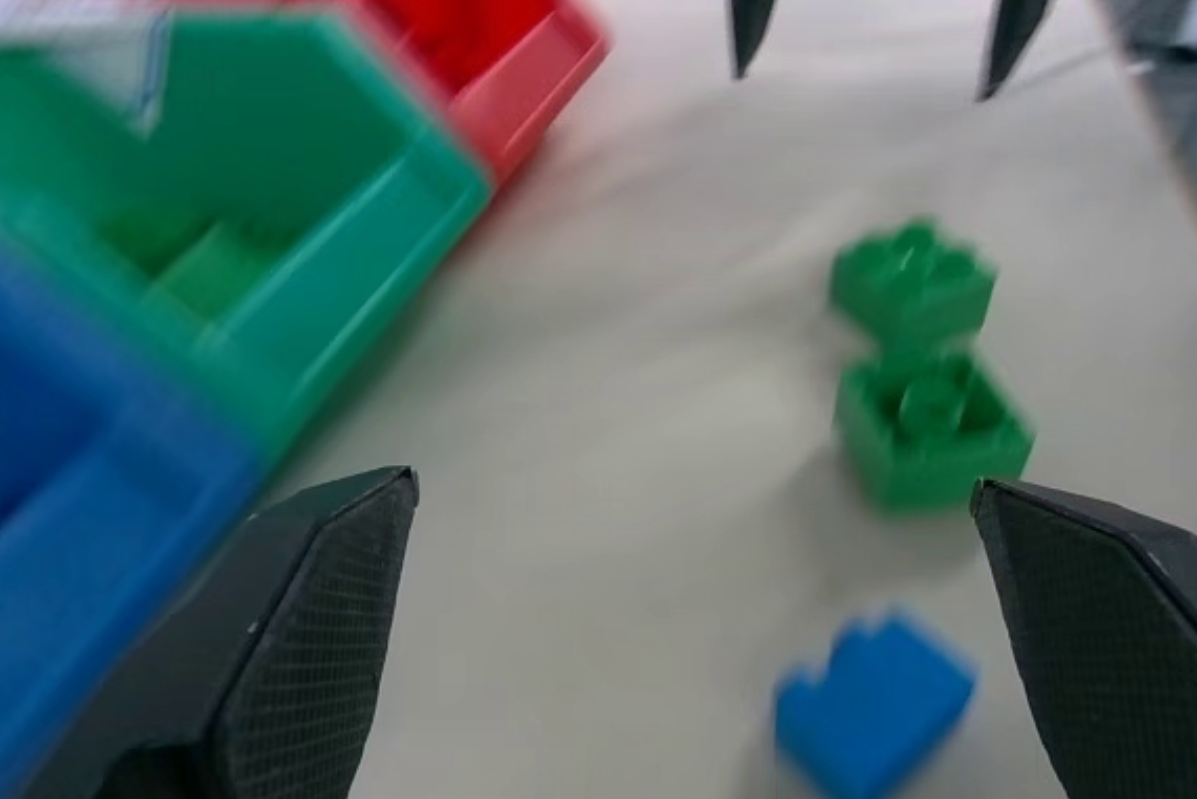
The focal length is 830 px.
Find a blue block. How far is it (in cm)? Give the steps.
Pixel: (875, 709)
Opposite edges: (802, 773), (935, 639)
Span in the image = √((935 - 802)² + (773 - 639)²) = 189 px
Real span ≈ 3.4 cm
Distance from the camera = focal length × real span / span in the image = 830 × 3.4 / 189 = 14.9 cm
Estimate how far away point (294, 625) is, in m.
0.07
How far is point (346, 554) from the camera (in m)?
0.08
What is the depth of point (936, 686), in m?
0.14
